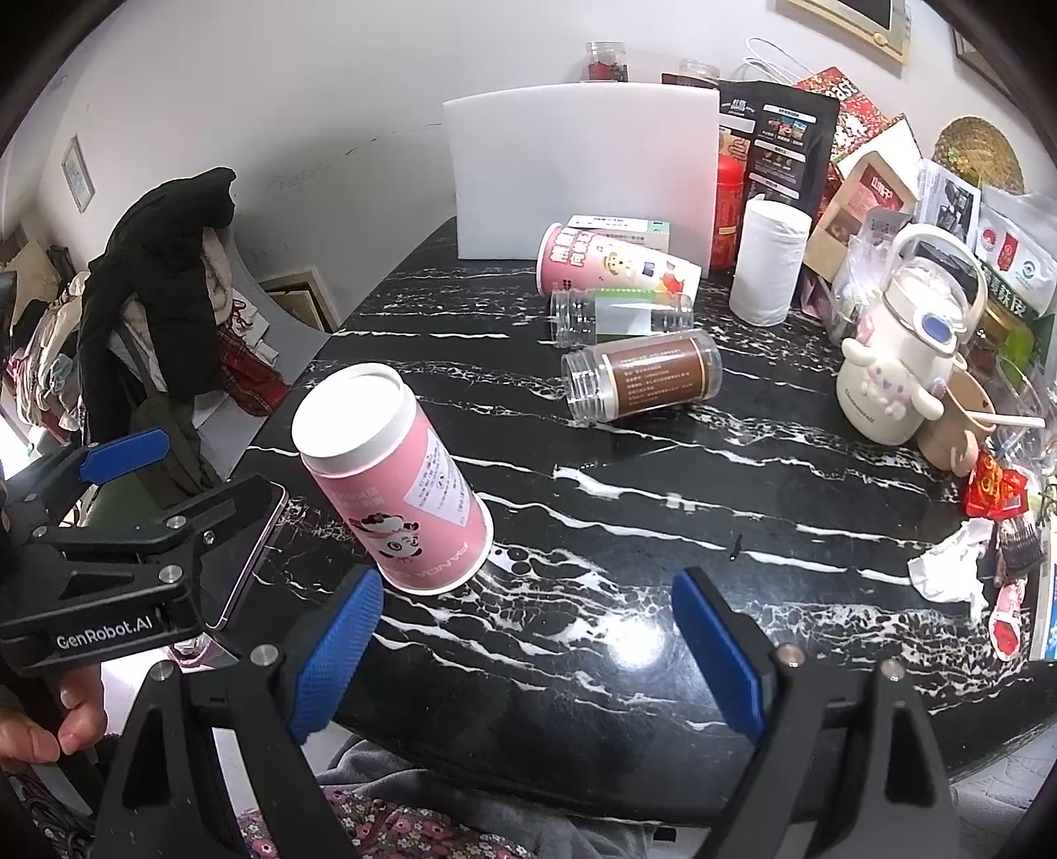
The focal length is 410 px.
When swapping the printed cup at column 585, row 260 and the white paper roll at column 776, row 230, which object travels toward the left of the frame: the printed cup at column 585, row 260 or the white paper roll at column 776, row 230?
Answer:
the white paper roll
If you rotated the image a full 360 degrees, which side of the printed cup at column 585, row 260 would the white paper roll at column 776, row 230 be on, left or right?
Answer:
right
